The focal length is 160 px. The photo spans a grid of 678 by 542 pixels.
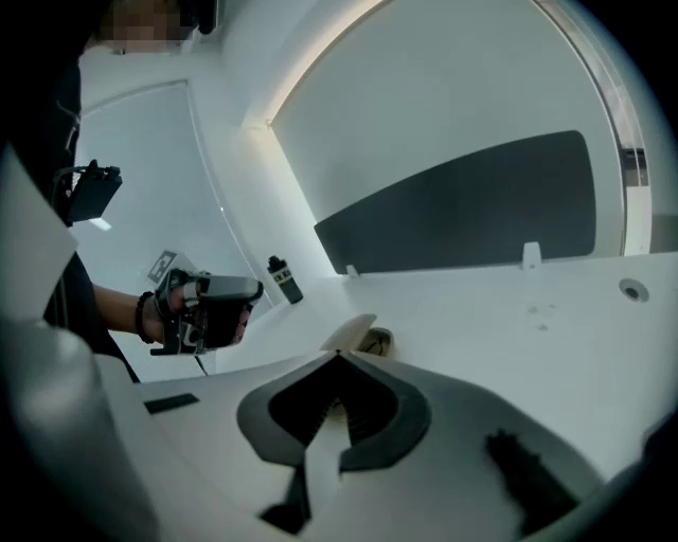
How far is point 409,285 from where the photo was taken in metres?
0.403

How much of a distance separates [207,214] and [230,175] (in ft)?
0.761

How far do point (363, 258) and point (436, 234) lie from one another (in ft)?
0.837

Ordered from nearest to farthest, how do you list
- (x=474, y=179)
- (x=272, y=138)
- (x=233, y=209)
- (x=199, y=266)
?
(x=474, y=179)
(x=199, y=266)
(x=233, y=209)
(x=272, y=138)

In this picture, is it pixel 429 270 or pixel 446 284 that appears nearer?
pixel 446 284

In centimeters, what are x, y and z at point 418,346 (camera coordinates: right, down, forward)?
(12.7, 12.3, 23.2)

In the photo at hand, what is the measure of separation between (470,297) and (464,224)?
15.7 cm

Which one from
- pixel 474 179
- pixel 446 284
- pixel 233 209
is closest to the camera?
pixel 474 179

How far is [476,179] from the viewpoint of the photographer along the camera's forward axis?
229 millimetres

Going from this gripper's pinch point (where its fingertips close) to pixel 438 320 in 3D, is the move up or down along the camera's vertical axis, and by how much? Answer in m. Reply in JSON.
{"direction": "down", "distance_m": 0.036}

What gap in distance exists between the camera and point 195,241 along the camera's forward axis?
565mm

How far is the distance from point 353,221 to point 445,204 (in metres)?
0.268

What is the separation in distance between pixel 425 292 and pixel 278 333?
0.445 metres

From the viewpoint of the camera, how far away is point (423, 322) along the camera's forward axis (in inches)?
10.74

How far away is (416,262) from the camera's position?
419 mm

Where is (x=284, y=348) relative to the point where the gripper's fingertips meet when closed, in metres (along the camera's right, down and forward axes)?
(-0.142, 0.152, 0.278)

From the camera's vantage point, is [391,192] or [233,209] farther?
[233,209]

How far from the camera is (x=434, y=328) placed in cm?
24.6

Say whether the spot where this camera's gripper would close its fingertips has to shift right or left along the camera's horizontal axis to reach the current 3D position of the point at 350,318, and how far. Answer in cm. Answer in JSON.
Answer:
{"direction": "right", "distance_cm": 3.0}

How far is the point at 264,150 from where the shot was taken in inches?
28.44

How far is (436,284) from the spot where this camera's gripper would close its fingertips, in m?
0.342

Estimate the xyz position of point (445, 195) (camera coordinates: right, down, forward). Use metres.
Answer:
(0.222, -0.162, 0.286)

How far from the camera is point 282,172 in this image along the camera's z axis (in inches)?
30.97

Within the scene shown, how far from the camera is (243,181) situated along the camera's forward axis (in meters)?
0.673

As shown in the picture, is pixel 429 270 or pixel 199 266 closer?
pixel 429 270

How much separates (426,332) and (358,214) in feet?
1.188

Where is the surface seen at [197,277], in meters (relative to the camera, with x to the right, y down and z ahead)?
(-0.183, 0.008, 0.164)
